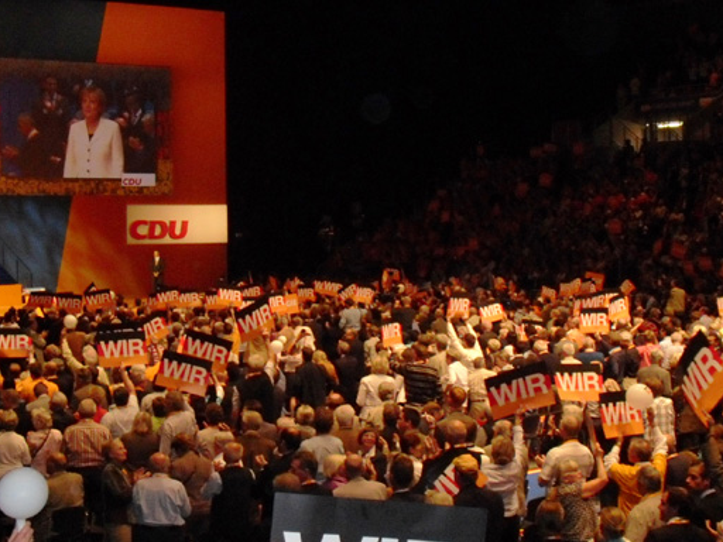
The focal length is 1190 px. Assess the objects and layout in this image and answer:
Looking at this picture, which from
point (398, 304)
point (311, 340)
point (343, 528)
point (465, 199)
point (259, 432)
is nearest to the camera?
point (343, 528)

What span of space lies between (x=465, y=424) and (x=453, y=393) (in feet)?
2.89

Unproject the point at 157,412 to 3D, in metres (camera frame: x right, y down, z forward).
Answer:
(-1.68, 1.17, 9.73)

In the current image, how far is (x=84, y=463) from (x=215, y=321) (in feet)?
22.2

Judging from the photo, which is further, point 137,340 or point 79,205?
point 79,205

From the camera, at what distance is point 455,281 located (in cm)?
2320

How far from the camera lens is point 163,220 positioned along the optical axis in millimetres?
29021

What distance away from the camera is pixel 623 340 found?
1347cm

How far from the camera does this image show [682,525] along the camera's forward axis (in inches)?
251

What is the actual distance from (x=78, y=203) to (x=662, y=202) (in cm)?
1390

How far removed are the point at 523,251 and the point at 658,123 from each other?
588 cm

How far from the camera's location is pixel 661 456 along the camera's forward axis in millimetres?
8245

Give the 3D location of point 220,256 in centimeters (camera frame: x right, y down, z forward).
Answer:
(-370, -39, 3126)

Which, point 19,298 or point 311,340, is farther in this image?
point 19,298

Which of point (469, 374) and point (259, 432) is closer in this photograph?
point (259, 432)

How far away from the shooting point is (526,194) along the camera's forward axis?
97.3ft

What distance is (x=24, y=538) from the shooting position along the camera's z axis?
4.04 m

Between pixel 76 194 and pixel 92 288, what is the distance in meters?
7.64

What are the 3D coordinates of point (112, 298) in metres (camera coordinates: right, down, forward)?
(-4.25, 0.47, 20.13)

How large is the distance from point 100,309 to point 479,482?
1179 cm

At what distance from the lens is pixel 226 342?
455 inches

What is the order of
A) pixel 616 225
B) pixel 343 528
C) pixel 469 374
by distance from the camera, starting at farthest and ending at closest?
1. pixel 616 225
2. pixel 469 374
3. pixel 343 528

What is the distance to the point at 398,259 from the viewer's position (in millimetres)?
29853
